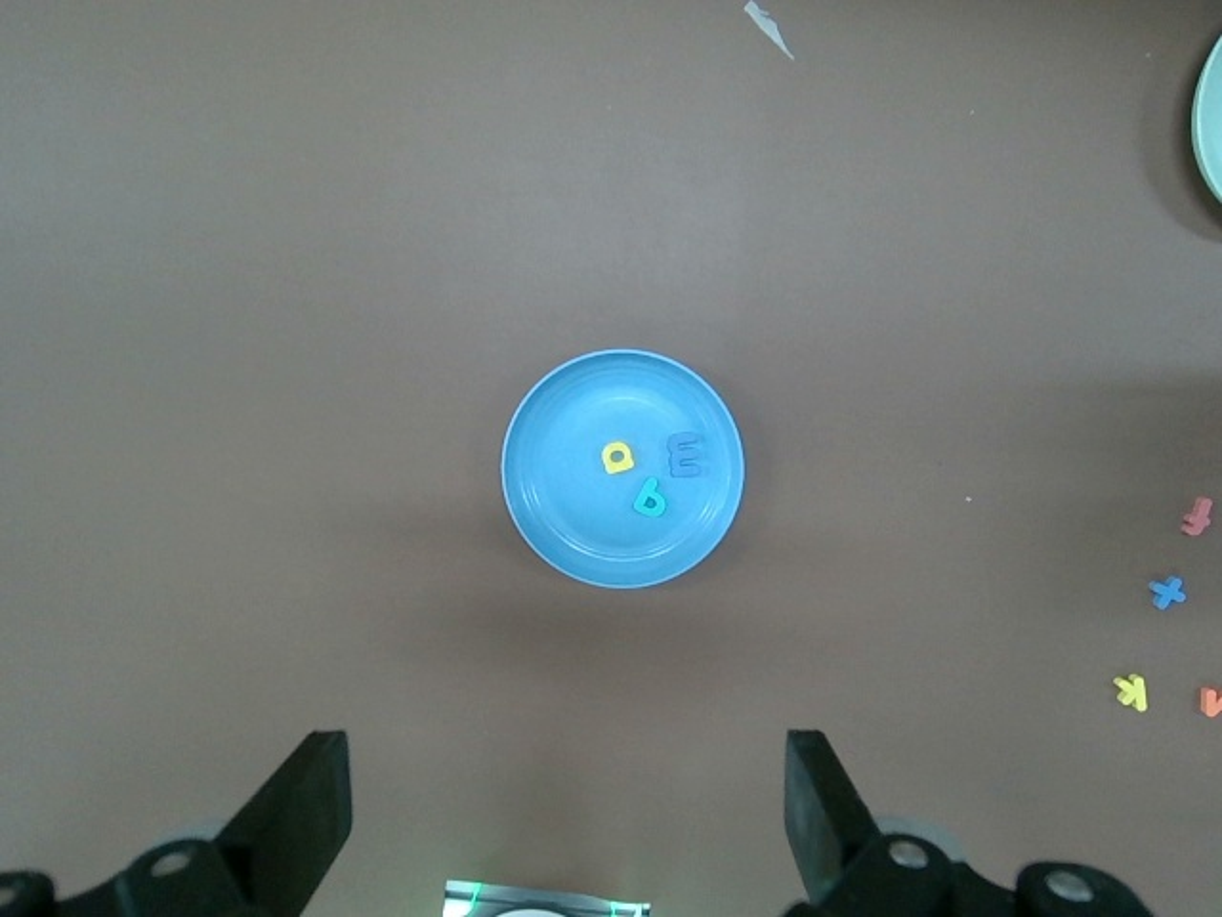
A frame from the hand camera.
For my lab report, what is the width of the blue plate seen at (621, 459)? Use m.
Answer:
0.196
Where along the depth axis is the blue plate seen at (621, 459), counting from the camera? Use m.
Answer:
0.617
